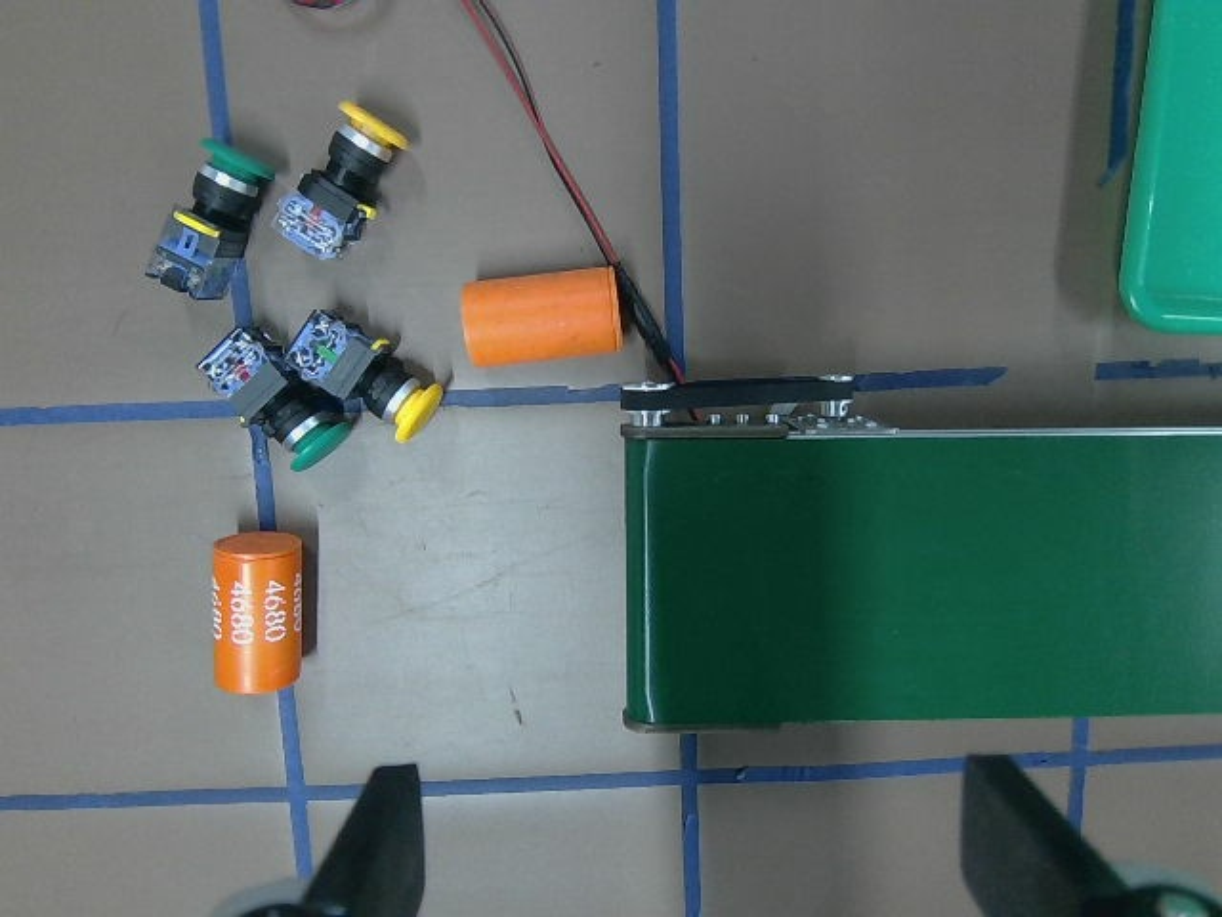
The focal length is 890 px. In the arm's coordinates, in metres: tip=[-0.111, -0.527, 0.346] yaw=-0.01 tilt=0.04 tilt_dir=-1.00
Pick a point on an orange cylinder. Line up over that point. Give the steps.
Orange cylinder: pixel (256, 564)
Going straight down, the gripper lands at: (633, 496)
Error right in the picture ≈ -0.204 m
Error up in the picture ≈ -0.039 m
Picture right, in the arm's axes = (cos(yaw), sin(yaw)) = (cos(-0.01), sin(-0.01)) = (1.000, -0.010)
Picture up, in the arm's axes = (-sin(yaw), cos(yaw)) = (0.010, 1.000)
Move = error right * picture right + error up * picture up = -0.204 * (1.000, -0.010) + (-0.039) * (0.010, 1.000) = (-0.204, -0.037) m
Target = tip + move = (-0.111, -0.527) + (-0.204, -0.037) = (-0.315, -0.564) m
Distance to move = sqrt((-0.204)^2 + (-0.037)^2) = 0.207 m
Already lined up (within 0.02 m)? 0.207 >= 0.02, so no
